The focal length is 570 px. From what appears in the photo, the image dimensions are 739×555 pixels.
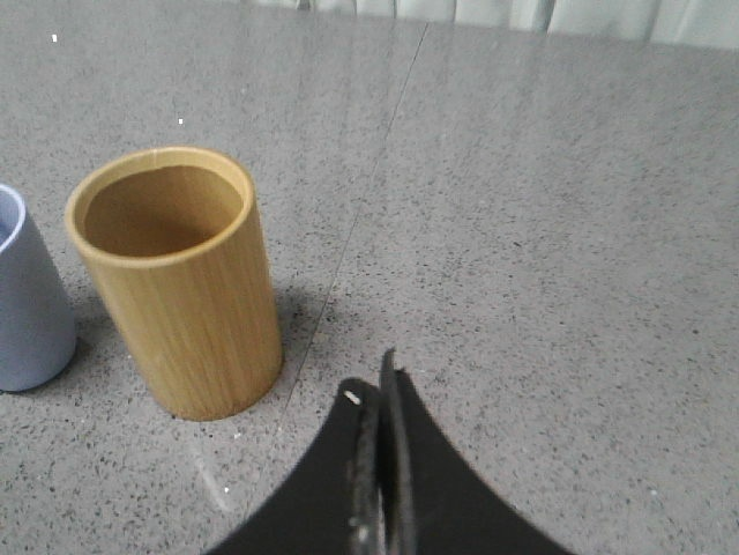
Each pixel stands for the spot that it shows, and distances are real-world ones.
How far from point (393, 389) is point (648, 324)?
31.6cm

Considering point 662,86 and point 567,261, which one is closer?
point 567,261

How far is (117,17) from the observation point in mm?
684

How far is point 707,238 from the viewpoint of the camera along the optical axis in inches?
16.63

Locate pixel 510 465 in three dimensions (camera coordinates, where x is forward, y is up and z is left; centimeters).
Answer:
(30.2, -10.6, -7.7)

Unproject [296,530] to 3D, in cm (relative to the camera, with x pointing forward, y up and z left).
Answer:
(6.6, -3.0, 0.8)

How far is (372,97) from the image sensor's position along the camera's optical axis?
562 millimetres

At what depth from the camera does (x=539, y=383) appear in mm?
337

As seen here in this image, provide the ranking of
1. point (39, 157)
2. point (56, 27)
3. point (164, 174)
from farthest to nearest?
point (56, 27)
point (39, 157)
point (164, 174)

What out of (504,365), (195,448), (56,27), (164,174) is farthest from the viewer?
(56,27)

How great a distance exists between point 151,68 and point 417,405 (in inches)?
23.58

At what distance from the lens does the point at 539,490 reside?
11.53 inches

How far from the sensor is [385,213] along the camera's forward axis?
44.3 centimetres

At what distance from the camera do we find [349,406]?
0.10 meters

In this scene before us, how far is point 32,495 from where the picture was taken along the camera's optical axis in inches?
11.49

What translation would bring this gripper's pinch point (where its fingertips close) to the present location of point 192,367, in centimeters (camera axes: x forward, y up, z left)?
(16.4, -1.9, 8.8)

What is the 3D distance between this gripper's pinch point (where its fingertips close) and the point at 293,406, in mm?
220

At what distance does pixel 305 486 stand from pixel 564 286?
346 mm

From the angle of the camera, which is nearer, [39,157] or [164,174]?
[164,174]

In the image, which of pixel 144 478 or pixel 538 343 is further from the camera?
pixel 538 343

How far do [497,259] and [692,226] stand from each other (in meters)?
0.15

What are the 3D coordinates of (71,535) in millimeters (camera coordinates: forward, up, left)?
(278, -131, 143)

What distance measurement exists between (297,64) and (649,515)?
51.4cm

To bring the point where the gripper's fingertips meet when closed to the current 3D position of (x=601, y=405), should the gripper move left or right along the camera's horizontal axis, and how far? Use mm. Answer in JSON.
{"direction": "right", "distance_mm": 131}

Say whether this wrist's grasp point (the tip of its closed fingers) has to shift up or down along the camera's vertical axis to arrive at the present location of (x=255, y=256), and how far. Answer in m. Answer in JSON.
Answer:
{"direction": "up", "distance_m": 0.036}

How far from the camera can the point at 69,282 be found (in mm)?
394

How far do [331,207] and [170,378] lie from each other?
202 mm
